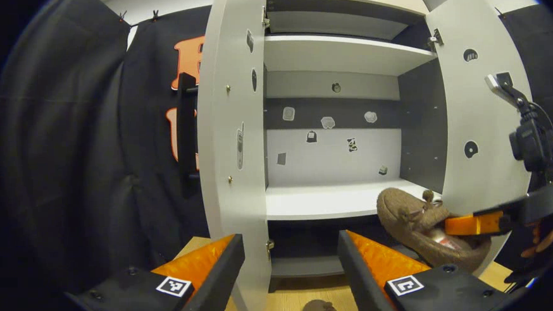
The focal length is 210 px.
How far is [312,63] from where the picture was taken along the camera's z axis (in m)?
0.555

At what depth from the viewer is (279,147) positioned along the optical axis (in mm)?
664

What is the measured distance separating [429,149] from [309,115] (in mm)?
409

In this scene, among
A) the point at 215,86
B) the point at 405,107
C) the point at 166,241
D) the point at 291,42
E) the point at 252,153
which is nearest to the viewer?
the point at 215,86

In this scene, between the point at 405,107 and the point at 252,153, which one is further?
the point at 405,107

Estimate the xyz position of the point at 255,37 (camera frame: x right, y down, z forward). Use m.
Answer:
(-0.039, -0.230, 0.294)

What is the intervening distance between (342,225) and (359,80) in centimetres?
58.4

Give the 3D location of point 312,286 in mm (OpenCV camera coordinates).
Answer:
(93, 422, 454)

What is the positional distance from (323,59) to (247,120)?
40.7 centimetres

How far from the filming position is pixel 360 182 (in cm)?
64.7

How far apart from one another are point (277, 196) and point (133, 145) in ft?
2.411

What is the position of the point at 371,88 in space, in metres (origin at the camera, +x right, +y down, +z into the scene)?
(0.337, -0.272, 0.630)

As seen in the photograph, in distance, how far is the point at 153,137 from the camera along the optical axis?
853 mm

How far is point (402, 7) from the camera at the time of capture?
342 mm

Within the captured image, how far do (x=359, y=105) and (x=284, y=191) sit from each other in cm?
41.6

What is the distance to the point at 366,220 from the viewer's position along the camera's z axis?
2.042 feet

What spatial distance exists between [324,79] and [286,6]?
311mm

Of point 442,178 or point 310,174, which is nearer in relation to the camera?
point 442,178

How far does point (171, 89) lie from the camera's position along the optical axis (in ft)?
2.704

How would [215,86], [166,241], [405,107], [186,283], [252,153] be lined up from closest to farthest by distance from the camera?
[186,283]
[215,86]
[252,153]
[405,107]
[166,241]

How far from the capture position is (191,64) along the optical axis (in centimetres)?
80.4

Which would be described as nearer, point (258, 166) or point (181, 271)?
point (181, 271)

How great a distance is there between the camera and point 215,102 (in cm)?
15.1
